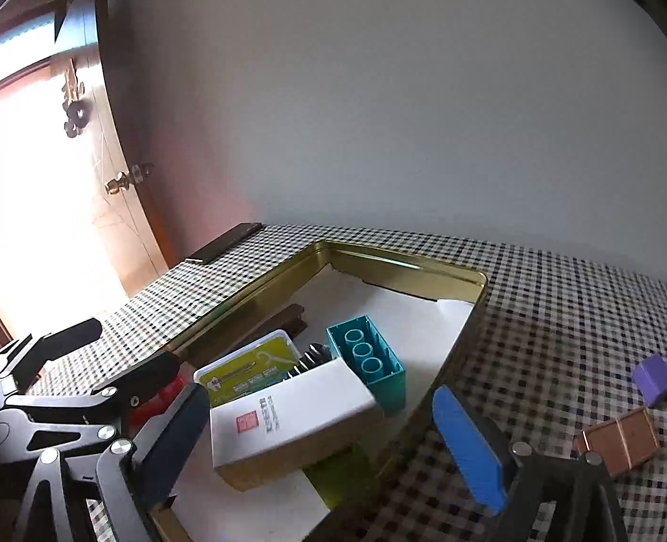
As the crow flies, the white box located at <288, 419> to the phone located at <227, 246> is 0.452 meters.
In this image, the spot at <526, 313> is behind the lime brick located at <341, 481> by roughly 0.127 meters.
The white box located at <288, 419> sits 0.116 meters from the camera.
Measured from the camera, the closer of the spot at <394, 97> and the phone located at <227, 246> is the spot at <394, 97>.
In this image, the depth of the teal brick located at <367, 362> is roughly 0.171 meters.
